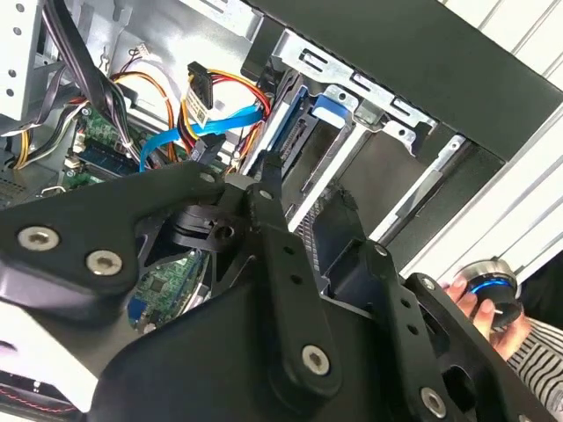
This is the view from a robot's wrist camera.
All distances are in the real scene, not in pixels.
A straight line from point (297,350) to point (312,16) would be 12.7 centimetres long.
The straight-line distance between point (113,207) and point (478,371) is 10.0 centimetres.
Between point (347,92) and point (297,350), the one that comes first in depth is point (297,350).
The estimated depth of point (478,371) from the camera is 9.0 centimetres.
